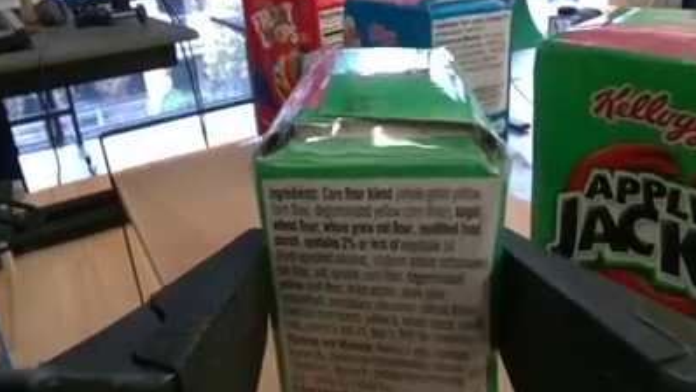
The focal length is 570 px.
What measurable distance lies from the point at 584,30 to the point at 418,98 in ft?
0.258

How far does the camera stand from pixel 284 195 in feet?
0.290

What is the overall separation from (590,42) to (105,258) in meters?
0.558

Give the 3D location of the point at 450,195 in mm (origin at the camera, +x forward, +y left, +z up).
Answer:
(85, -15, 0)

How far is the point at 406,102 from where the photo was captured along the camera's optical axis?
95 millimetres

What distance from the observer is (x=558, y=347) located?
7.9 cm

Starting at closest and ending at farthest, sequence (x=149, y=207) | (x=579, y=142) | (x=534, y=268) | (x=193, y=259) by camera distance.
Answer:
(x=534, y=268), (x=579, y=142), (x=193, y=259), (x=149, y=207)

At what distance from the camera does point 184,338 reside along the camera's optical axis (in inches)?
2.59

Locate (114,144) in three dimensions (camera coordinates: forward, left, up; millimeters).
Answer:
(3352, 1406, 312)

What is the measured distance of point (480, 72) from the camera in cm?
22.4

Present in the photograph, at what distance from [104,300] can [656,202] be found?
0.495 m

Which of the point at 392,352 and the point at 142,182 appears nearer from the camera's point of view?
the point at 392,352

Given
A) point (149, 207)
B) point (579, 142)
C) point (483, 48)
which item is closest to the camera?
point (579, 142)

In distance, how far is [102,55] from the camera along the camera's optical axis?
3.175 feet

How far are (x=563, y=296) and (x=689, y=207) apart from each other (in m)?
0.081

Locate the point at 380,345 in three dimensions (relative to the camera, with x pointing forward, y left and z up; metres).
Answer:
(0.098, -0.005, -0.025)

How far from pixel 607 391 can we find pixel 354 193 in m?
0.042

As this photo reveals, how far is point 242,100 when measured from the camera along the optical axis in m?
3.690

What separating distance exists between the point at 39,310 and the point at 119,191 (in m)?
0.214

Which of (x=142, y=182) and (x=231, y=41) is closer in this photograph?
(x=142, y=182)

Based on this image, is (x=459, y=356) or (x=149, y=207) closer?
(x=459, y=356)

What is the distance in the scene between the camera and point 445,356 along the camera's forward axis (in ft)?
0.318

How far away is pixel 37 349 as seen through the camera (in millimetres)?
469
